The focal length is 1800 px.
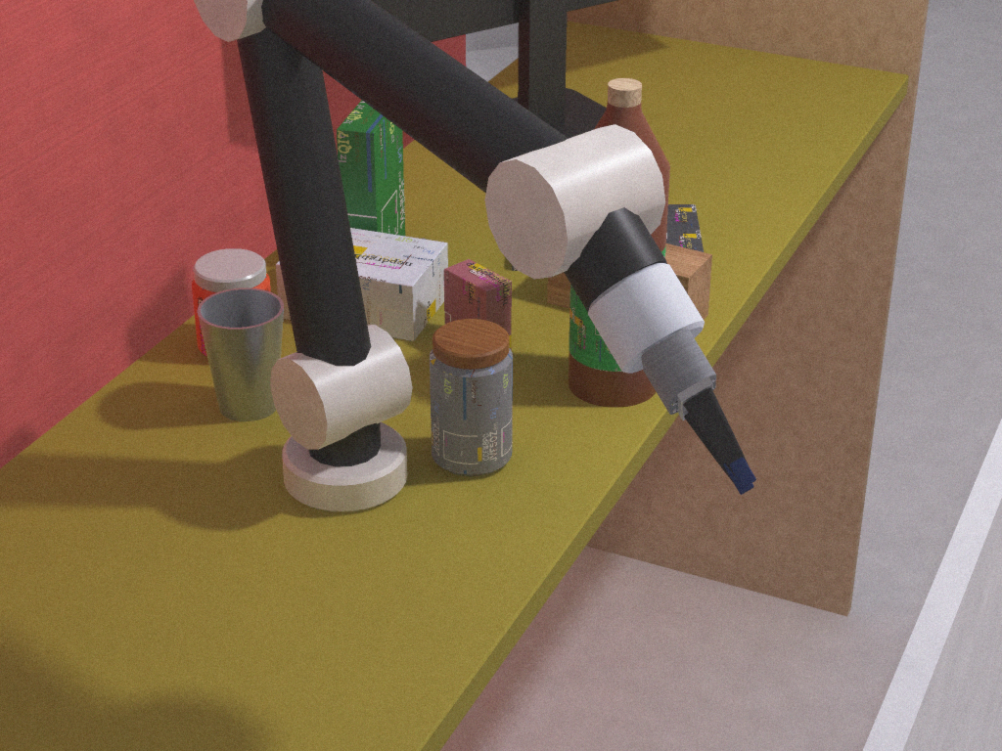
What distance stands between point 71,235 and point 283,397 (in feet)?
1.648

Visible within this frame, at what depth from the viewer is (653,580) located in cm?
302.5

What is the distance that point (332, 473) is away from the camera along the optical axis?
5.130 ft

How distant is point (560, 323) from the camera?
6.124 ft

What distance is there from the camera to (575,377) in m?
1.733

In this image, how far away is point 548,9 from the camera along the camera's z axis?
2.192m

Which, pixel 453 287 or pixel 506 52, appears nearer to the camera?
pixel 453 287

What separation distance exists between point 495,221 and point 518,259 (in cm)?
3.1

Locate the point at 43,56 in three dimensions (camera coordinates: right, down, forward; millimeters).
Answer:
(-465, -325, 1834)

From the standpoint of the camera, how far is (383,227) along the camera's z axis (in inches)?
75.98

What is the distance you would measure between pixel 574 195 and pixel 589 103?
1.190 m

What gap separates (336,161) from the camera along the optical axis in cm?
148.7

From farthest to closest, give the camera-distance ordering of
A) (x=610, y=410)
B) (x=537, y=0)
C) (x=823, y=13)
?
(x=823, y=13)
(x=537, y=0)
(x=610, y=410)

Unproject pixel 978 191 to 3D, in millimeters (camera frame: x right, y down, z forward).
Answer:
(1151, -445, 4351)

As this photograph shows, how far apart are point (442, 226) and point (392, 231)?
107mm

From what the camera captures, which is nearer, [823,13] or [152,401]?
[152,401]

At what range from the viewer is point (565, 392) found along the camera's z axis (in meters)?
1.748
